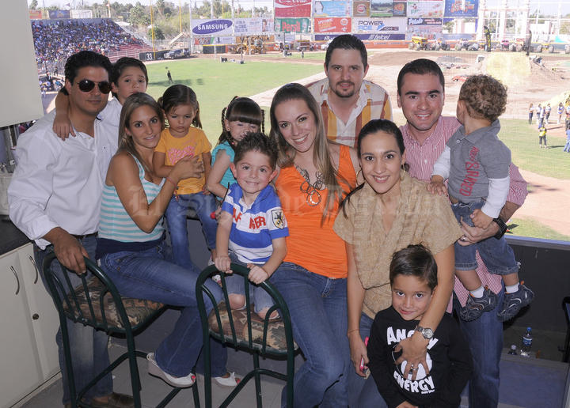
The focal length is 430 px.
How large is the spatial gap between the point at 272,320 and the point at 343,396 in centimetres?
42

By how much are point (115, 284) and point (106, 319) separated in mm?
153

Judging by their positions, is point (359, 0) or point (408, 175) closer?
point (408, 175)

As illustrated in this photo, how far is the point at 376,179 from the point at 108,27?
1035 centimetres

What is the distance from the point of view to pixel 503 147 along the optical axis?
5.19 ft

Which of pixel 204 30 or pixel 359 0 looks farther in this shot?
pixel 204 30

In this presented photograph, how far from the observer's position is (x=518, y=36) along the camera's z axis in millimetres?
4199

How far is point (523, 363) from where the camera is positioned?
266 centimetres

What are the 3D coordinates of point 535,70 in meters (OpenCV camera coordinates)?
(5.22, -2.78, 8.96)

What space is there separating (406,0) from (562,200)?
1152 centimetres

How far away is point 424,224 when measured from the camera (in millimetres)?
1566

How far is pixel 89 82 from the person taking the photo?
2.02m

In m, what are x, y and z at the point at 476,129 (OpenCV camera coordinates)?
(0.74, -0.29, 1.67)

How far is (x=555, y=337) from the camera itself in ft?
9.13

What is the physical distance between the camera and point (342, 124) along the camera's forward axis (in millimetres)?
2521

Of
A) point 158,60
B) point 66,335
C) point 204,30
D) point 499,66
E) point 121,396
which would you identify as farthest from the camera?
point 158,60

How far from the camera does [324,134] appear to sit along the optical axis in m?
1.86

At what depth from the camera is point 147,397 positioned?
2.43 meters

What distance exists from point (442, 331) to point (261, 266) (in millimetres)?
719

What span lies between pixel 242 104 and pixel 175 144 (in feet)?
1.75

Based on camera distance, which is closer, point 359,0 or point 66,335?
point 66,335

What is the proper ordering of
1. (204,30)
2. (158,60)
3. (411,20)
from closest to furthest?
(411,20)
(204,30)
(158,60)

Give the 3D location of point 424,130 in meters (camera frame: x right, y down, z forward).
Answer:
(0.59, -0.31, 1.83)
